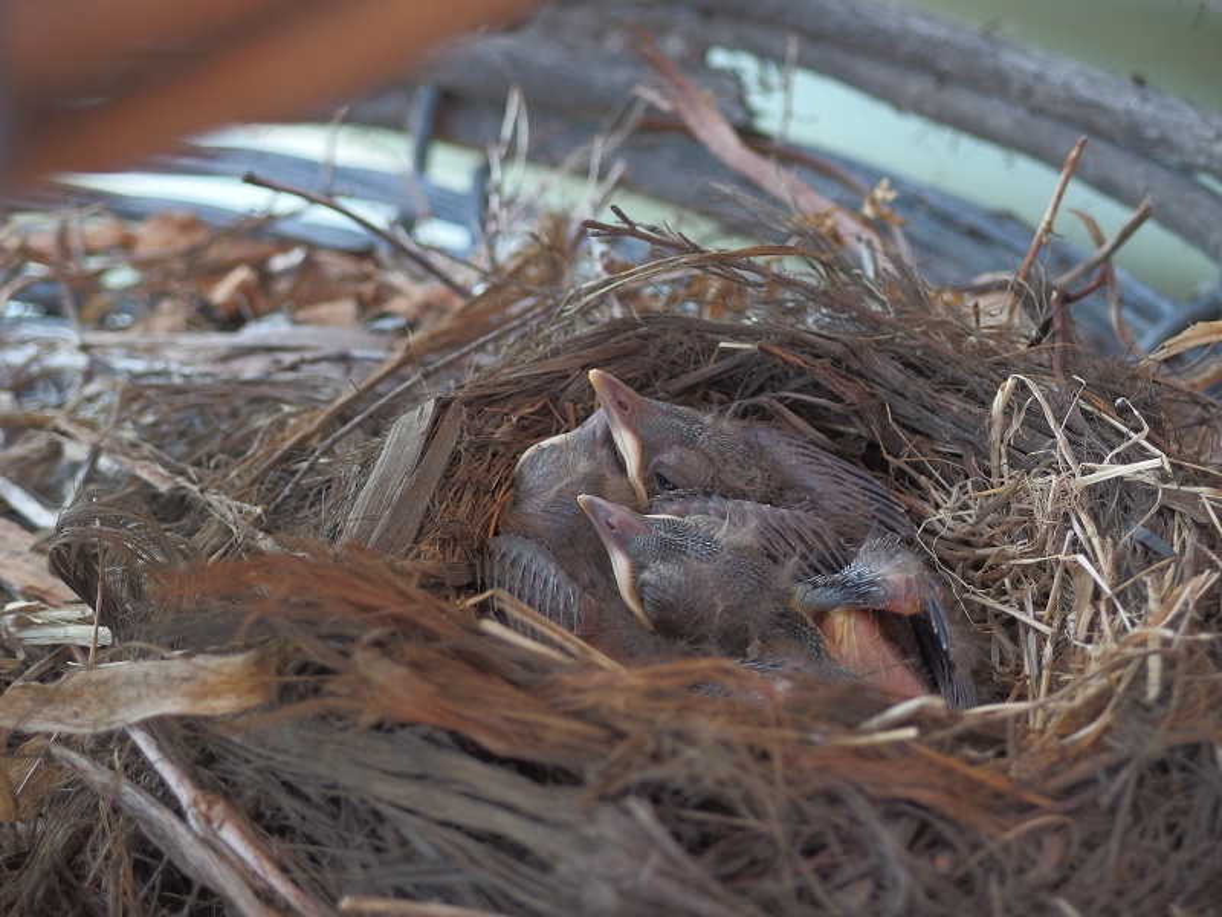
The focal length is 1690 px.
the splintered wood piece at <404, 480> grasp width (cm):
1.1
the thin stick at <364, 225> compared to the splintered wood piece at <404, 480>, nearer:
splintered wood piece
lens-to-nestling chick at <740, 462> distance (cm):
32.2
